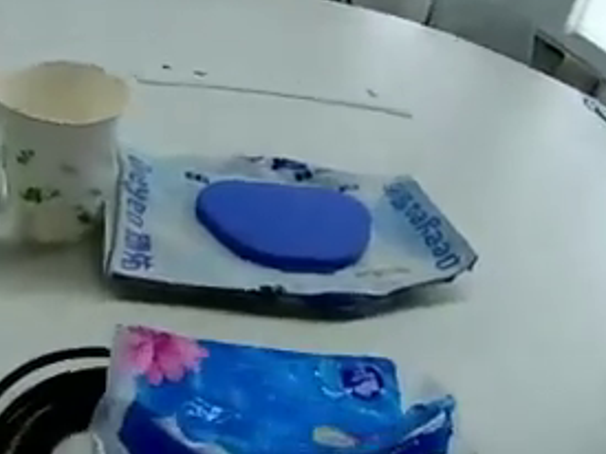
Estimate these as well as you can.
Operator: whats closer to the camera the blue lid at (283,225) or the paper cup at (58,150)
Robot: The paper cup, by the look of it.
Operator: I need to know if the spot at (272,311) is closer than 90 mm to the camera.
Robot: No.
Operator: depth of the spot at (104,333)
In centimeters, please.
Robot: Estimated at 19 cm.
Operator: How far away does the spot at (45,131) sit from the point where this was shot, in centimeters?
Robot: Its depth is about 17 cm.
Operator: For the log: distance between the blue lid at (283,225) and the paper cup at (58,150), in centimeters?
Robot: About 13 cm apart.
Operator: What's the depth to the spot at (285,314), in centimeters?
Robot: Its depth is about 23 cm.
